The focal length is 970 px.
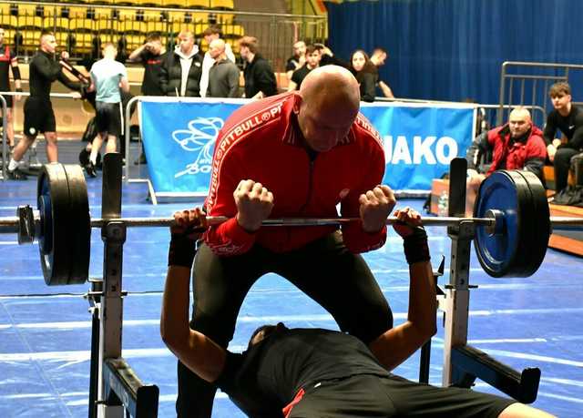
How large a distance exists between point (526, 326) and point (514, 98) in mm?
7724

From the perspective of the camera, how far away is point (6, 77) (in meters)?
12.0

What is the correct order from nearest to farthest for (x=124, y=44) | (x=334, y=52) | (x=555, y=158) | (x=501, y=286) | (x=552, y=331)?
(x=552, y=331) → (x=501, y=286) → (x=555, y=158) → (x=124, y=44) → (x=334, y=52)

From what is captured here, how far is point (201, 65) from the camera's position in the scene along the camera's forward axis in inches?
440

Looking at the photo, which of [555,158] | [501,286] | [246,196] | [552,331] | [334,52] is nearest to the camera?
[246,196]

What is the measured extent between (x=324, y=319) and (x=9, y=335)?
1708 millimetres

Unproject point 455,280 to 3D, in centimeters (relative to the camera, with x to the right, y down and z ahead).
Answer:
(60, 26, 356)

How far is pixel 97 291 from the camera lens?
309 cm

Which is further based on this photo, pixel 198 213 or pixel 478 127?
pixel 478 127

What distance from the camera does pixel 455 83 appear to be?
1491cm

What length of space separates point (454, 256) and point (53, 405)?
69.7 inches

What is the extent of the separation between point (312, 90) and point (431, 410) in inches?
40.6

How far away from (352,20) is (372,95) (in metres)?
7.81

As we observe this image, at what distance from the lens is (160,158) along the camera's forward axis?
30.6ft

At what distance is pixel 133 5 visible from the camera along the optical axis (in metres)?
17.3

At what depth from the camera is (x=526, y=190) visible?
11.1 feet

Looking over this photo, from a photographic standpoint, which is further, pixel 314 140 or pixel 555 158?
pixel 555 158

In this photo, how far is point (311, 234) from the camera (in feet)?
11.0

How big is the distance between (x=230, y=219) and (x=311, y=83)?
1.63 feet

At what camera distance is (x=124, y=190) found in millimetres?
10078

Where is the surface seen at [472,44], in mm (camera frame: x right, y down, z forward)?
(2669, -2434, 14359)

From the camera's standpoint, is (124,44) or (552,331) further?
(124,44)

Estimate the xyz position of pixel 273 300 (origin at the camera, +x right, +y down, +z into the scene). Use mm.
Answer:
(-108, 555, 5930)
